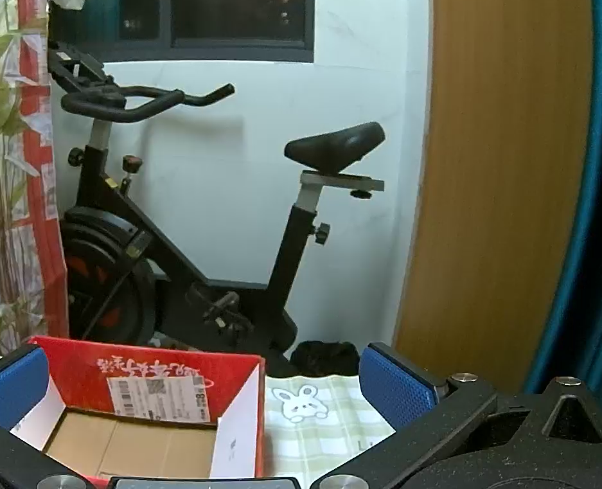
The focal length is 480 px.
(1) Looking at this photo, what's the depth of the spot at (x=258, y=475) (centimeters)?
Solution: 40.5 cm or so.
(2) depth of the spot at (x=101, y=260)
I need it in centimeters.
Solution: 127.6 cm from the camera.
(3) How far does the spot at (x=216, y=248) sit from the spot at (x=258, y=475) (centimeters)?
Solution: Looks like 118.0 cm.
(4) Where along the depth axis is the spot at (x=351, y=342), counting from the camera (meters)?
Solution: 1.616 m from the camera.
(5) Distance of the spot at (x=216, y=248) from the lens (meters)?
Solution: 1.543 m, roughly.
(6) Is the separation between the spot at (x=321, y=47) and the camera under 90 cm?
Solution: no
